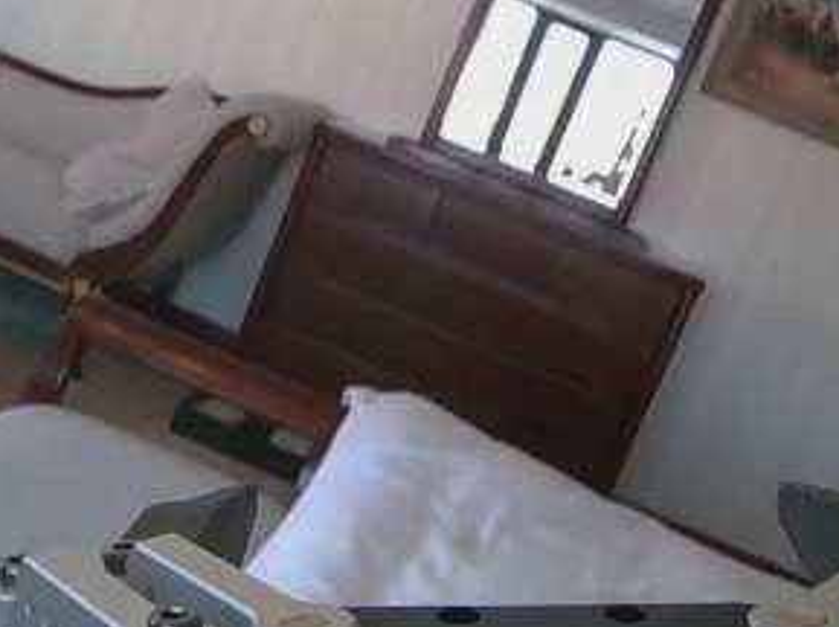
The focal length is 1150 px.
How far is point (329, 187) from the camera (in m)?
3.223
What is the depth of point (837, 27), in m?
3.500
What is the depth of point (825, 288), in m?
3.584
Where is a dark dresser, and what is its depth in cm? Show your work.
Location: (431, 280)
Opposite edges: (283, 236), (661, 376)
Size in pixels = √((661 - 283)² + (376 - 236)²) = 403 px
Physical size ≈ 113.2 cm
Depth = focal length · physical size / size in pixels = 1150 · 113.2 / 403 = 323.0 cm
